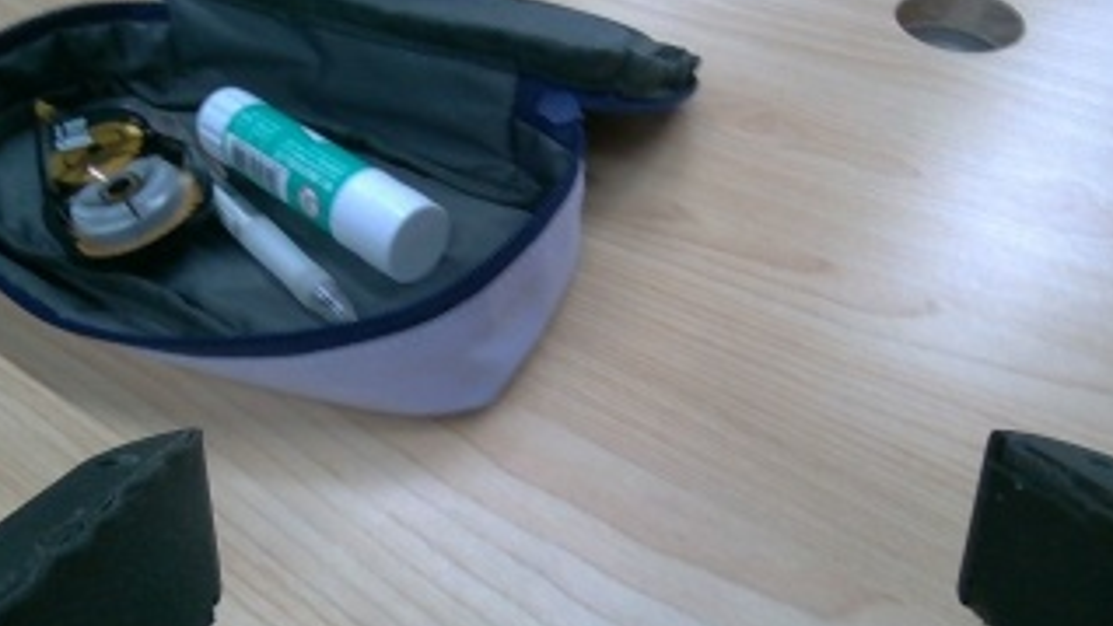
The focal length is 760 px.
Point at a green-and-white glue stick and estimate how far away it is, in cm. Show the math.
Pixel: (316, 180)
Opposite edges: (300, 211), (343, 147)
Span in the image = √((343 − 300)² + (211 − 147)²) = 77 px
Real span ≈ 2.3 cm
Depth = focal length × real span / span in the image = 760 × 2.3 / 77 = 22.7 cm
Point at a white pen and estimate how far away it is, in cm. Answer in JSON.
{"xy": [281, 253], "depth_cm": 22.7}
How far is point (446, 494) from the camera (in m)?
0.200
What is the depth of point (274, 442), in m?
0.211
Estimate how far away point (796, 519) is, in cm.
19.0
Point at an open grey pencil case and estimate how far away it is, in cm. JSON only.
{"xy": [313, 337], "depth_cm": 18.0}
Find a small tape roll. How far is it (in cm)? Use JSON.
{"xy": [113, 183], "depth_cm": 23.0}
